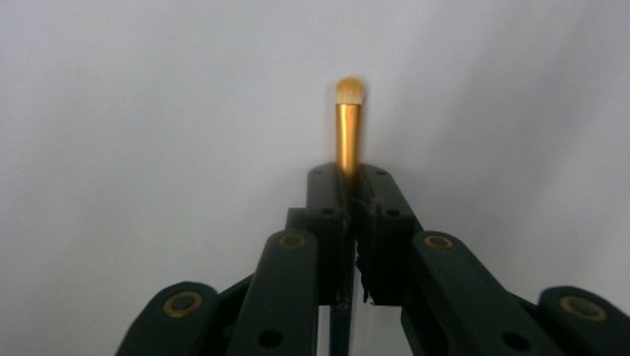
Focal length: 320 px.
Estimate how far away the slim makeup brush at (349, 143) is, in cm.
10.0
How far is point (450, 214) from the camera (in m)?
0.11
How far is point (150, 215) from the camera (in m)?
0.11
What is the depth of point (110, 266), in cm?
11.6
